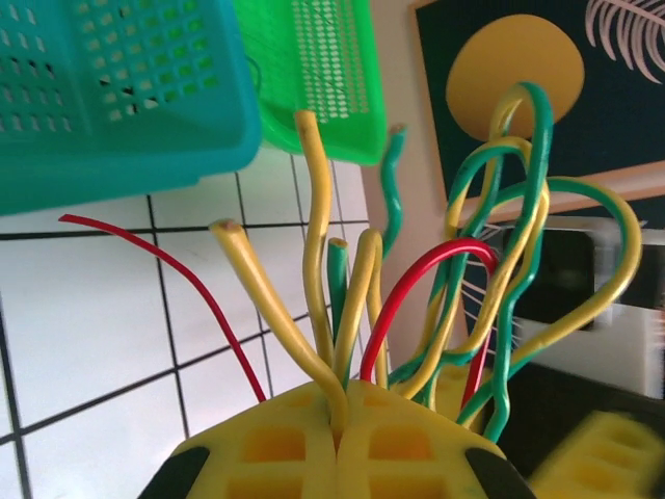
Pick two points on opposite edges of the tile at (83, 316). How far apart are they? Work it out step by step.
Actual size ≈ 9.4 cm
Edge pixels: (72, 238), (96, 396)
Size in the image = √((96 − 72)² + (396 − 238)²) = 160 px
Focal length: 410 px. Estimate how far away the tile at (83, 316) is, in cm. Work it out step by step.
Distance from the camera = focal length × actual size / size in the image = 410 × 9.4 / 160 = 24.1 cm
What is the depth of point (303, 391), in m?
0.09
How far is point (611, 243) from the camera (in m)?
0.15
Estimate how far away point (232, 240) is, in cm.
6.0
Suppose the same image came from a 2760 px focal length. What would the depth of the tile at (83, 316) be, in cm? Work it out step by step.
Distance from the camera = focal length × actual size / size in the image = 2760 × 9.4 / 160 = 162.2 cm
